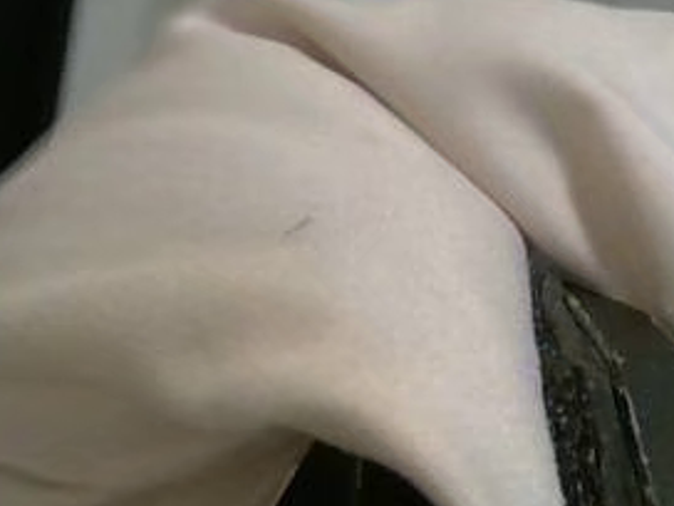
Along the camera's viewing axis, the spot at pixel (x=526, y=135) is 97 mm out.
The spot at pixel (x=474, y=234) and the spot at pixel (x=380, y=80) differ in depth, and the closer of them is the spot at pixel (x=474, y=234).
Looking through the camera, the spot at pixel (x=405, y=261) is about 71 mm away.
From the lens, the spot at pixel (x=479, y=192) is about 90 mm away.
The estimated distance from the spot at pixel (x=449, y=346) to the spot at pixel (x=479, y=192) is 29 mm.
In the depth comparison of the spot at pixel (x=382, y=102) and the spot at pixel (x=449, y=346), the closer one is the spot at pixel (x=449, y=346).
From the spot at pixel (x=526, y=135) to the spot at pixel (x=474, y=234) it is 23 mm.
